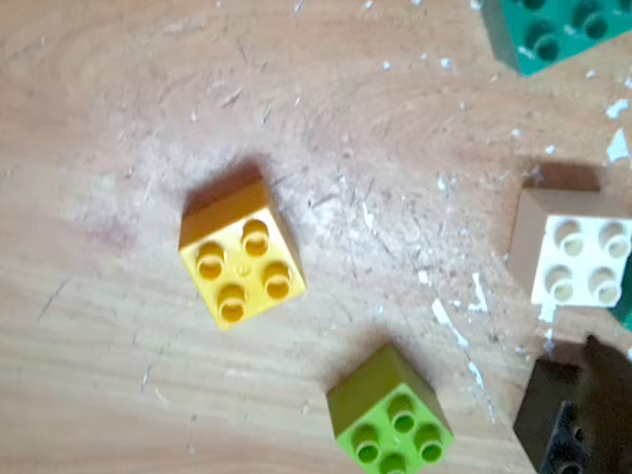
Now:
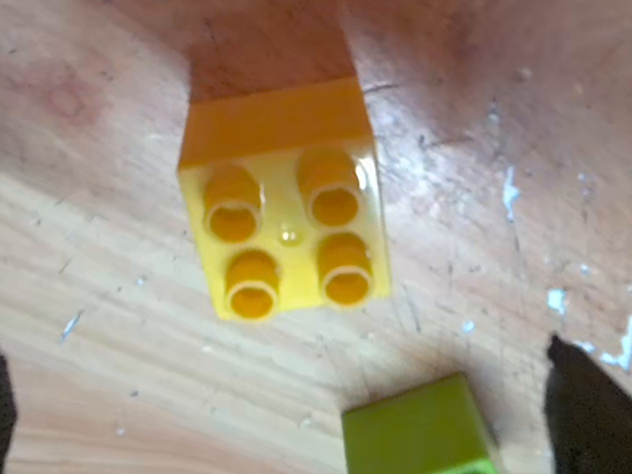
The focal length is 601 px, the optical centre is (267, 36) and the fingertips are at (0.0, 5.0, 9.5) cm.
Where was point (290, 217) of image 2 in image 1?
[240, 259]
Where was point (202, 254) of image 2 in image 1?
[202, 293]
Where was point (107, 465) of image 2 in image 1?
out of view
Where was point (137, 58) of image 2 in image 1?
[149, 202]
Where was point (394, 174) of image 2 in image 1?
[302, 227]
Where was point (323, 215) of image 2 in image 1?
[253, 251]
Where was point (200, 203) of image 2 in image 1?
[193, 265]
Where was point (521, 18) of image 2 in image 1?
[335, 124]
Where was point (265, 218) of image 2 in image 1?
[227, 263]
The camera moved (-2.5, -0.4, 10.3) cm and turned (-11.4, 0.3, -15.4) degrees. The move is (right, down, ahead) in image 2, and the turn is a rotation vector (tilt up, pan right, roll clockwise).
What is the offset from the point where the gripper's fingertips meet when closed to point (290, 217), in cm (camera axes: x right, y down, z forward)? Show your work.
Match in image 1: (240, 259)
Lens distortion: small, but non-square pixels can throw off triangulation
Estimated depth: about 9.8 cm
Right of the camera: about 0.4 cm
Down from the camera: about 2.8 cm
Offset = (right, down, depth) - fingertips = (0.4, 2.8, 9.8) - (0.0, 5.0, 9.5) = (0.4, -2.2, 0.3) cm
Between the fingers? no
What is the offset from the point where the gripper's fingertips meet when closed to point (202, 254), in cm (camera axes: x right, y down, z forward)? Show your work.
Match in image 1: (202, 293)
Lens distortion: small, but non-square pixels can throw off triangulation
Estimated depth: about 10.0 cm
Right of the camera: about -1.1 cm
Down from the camera: about 3.4 cm
Offset = (right, down, depth) - fingertips = (-1.1, 3.4, 10.0) - (0.0, 5.0, 9.5) = (-1.1, -1.6, 0.5) cm
Between the fingers? maybe
